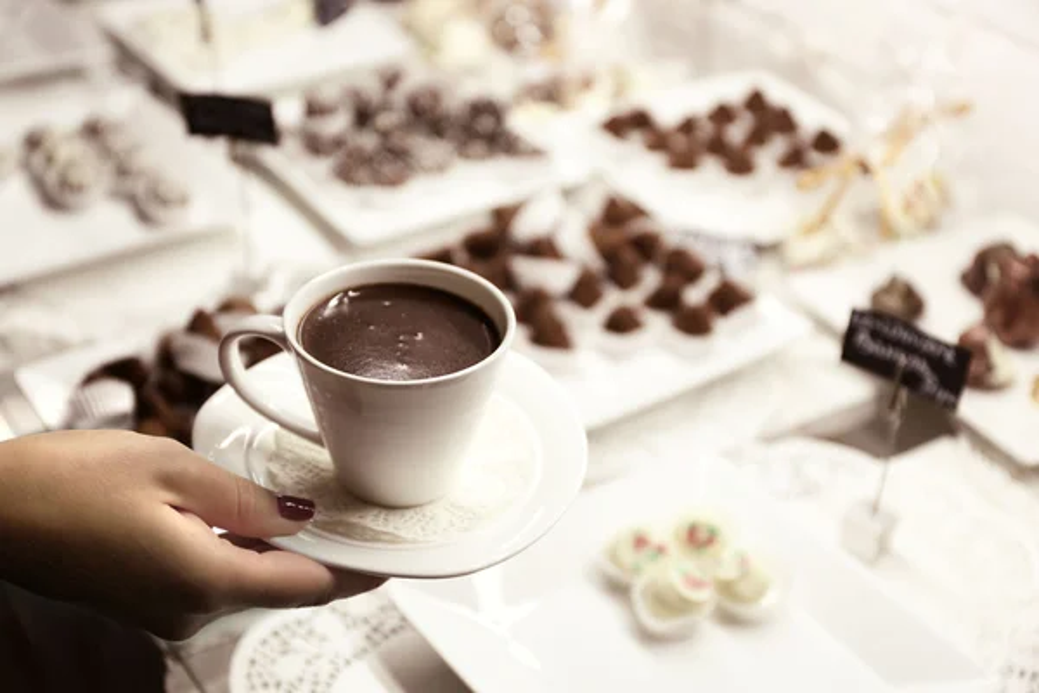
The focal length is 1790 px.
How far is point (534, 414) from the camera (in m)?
0.774
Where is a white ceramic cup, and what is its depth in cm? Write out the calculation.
Pixel: (369, 409)
Endpoints: (227, 333), (477, 427)
Apparent size = sqrt((477 - 227)^2 + (427 - 333)^2) = 267 px
True size: about 10.7 cm
Distance = focal length * true size / apparent size = 1790 * 10.7 / 267 = 71.7 cm
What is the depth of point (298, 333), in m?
0.720
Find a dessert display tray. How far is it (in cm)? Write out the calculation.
Pixel: (406, 198)
Endpoints: (274, 181), (558, 181)
Apparent size = 558 - 274 = 284 px
True size: about 20.2 cm
Distance = focal length * true size / apparent size = 1790 * 20.2 / 284 = 127.3 cm
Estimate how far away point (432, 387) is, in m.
0.697
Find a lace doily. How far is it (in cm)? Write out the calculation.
Pixel: (426, 522)
Endpoints: (271, 487), (534, 473)
Apparent size = sqrt((534 - 271)^2 + (487 - 473)^2) = 263 px
True size: about 11.0 cm
Distance = focal length * true size / apparent size = 1790 * 11.0 / 263 = 74.9 cm
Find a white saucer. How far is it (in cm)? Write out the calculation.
Pixel: (438, 558)
Endpoints: (196, 447), (577, 489)
Apparent size = sqrt((577 - 196)^2 + (489 - 447)^2) = 383 px
True size: about 16.0 cm
Distance = focal length * true size / apparent size = 1790 * 16.0 / 383 = 74.8 cm
